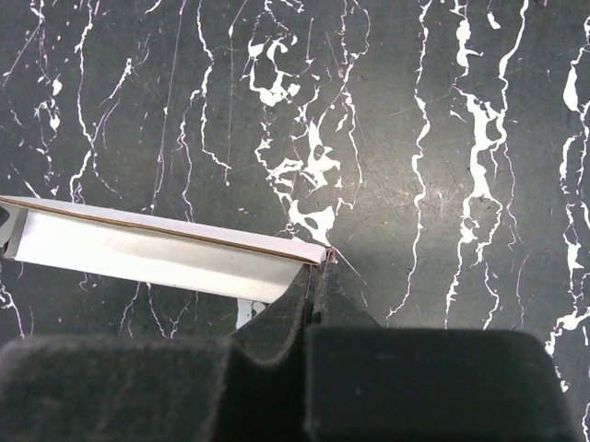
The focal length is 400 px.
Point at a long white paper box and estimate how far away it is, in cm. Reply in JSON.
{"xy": [141, 248], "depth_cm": 15.5}
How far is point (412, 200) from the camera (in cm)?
24.1
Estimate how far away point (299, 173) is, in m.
0.241
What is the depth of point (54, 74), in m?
0.243
